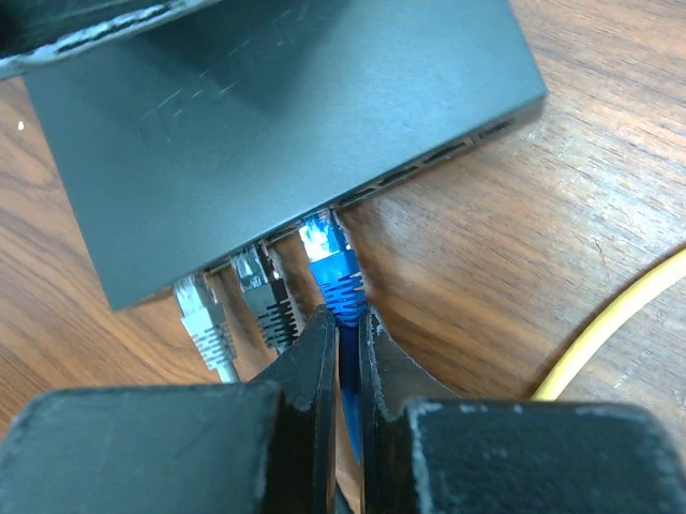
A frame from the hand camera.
Out of the spot at 610,135 and the spot at 381,209, closest to the camera is the spot at 610,135.
Relative to the camera, the spot at 427,109 sits at a depth of 11 cm.
The depth of the spot at 93,145 is 14 cm.
The range from the camera to the spot at 129,65 is 13 cm.
The camera is separated from the spot at 121,81 by 14 cm.
